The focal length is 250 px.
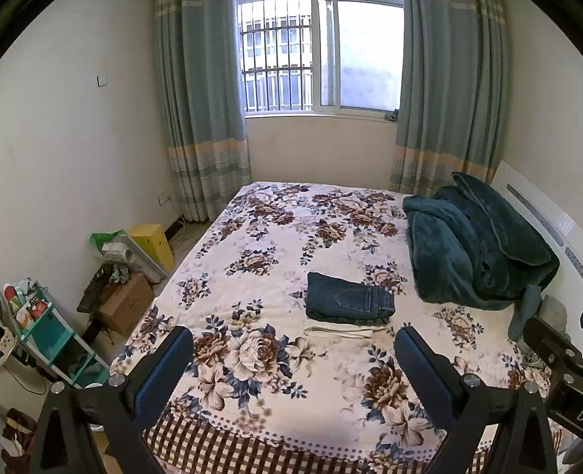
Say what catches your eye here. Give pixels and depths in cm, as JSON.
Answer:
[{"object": "bed", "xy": [274, 245], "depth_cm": 112.8}, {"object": "dark jeans", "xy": [349, 301], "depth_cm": 75.0}]

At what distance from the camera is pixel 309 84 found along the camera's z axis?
1607mm

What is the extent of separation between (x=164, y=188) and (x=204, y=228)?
531mm

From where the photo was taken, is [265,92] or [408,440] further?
[265,92]

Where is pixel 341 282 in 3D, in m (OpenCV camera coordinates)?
(0.179, 0.161, 0.840)

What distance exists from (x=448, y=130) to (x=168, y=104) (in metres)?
2.110

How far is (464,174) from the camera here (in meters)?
1.063

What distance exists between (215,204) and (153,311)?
1376 millimetres

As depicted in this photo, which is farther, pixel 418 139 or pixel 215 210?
pixel 215 210

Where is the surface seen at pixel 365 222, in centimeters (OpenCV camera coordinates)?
(39.7, -8.4, 126.3)

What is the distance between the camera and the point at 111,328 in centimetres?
115.3

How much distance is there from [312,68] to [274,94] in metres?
0.383

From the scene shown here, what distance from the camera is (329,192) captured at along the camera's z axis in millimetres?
1538

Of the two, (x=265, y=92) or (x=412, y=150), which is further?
(x=265, y=92)

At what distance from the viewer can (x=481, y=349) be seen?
2.023 ft

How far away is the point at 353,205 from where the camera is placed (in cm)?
139.6

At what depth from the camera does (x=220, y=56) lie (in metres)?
1.319

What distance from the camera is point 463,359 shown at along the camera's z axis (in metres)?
0.603
